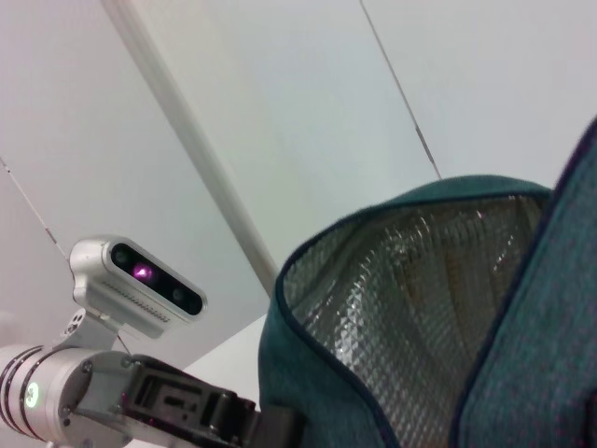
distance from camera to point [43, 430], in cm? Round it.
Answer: 25 centimeters
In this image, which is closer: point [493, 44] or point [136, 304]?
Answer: point [136, 304]
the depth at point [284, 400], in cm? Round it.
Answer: 19 centimeters
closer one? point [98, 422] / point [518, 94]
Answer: point [98, 422]
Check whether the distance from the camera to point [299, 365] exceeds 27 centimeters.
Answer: no
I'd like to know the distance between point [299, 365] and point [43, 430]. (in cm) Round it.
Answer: 14 centimeters
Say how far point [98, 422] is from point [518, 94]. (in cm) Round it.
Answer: 38 centimeters
